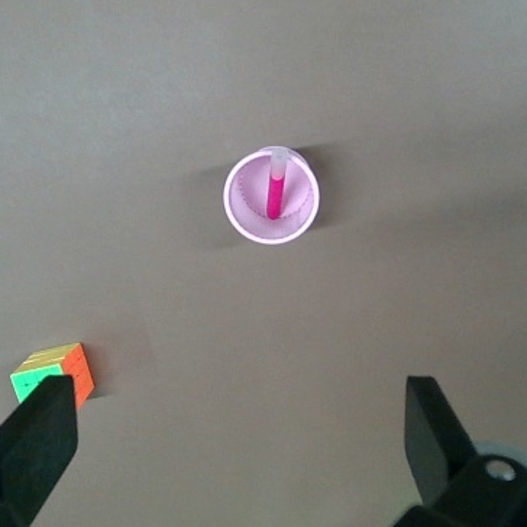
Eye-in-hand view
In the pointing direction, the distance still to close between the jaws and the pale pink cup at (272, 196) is 425 mm.
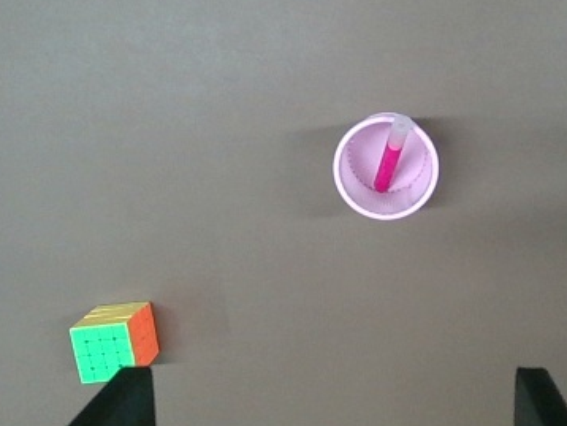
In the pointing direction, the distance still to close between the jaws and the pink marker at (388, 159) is 412 mm.
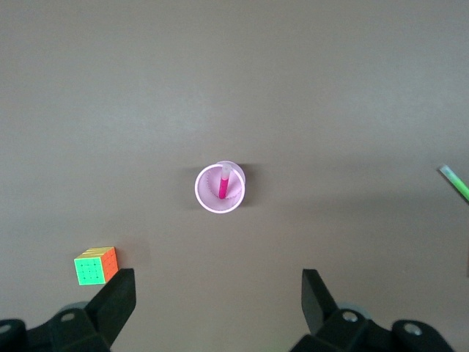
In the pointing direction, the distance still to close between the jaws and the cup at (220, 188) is 405 mm.
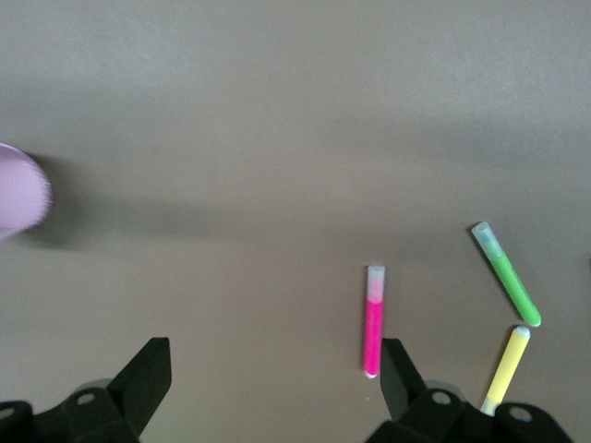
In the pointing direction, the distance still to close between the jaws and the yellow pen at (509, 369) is 210 mm.
